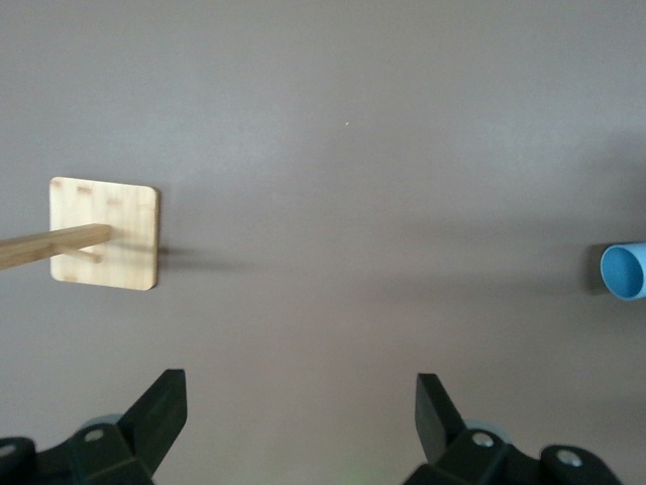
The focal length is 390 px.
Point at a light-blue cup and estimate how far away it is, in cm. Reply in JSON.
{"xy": [622, 260], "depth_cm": 55.4}
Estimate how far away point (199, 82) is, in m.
0.56
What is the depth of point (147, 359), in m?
0.63
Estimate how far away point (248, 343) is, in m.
0.62
